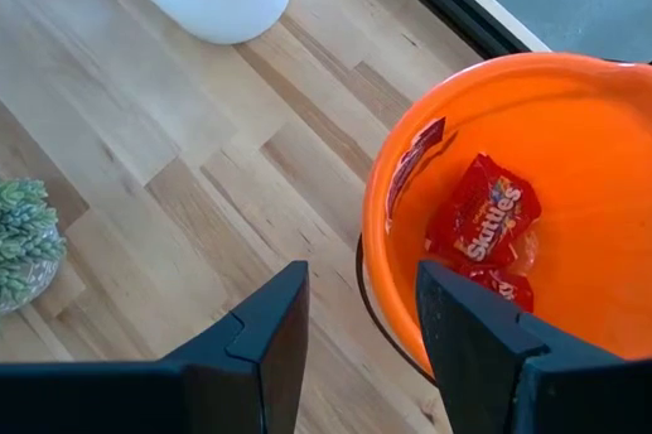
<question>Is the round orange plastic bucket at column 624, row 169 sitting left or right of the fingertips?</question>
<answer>Compared with the jaws, the round orange plastic bucket at column 624, row 169 is off to the right.</answer>
